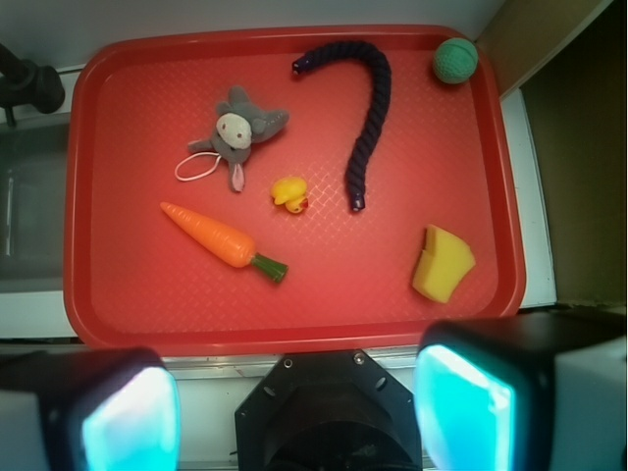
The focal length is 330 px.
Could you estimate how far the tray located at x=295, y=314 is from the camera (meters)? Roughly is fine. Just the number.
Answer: 0.28
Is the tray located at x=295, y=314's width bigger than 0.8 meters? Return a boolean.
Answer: false
